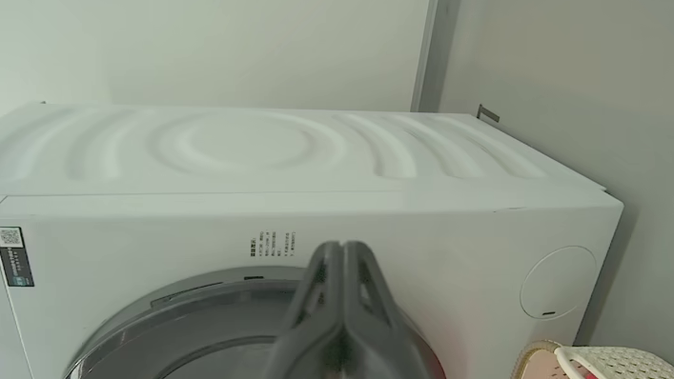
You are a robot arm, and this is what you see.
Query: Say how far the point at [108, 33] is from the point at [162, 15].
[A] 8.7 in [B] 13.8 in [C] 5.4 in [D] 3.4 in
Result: D
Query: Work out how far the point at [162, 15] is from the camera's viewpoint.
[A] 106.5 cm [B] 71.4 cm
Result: B
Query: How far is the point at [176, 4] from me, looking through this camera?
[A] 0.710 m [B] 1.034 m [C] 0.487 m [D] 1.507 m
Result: A
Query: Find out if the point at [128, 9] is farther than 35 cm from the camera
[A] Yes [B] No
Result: A
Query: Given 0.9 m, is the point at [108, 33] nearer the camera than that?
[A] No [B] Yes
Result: B
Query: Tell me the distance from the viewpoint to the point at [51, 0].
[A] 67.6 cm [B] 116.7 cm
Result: A
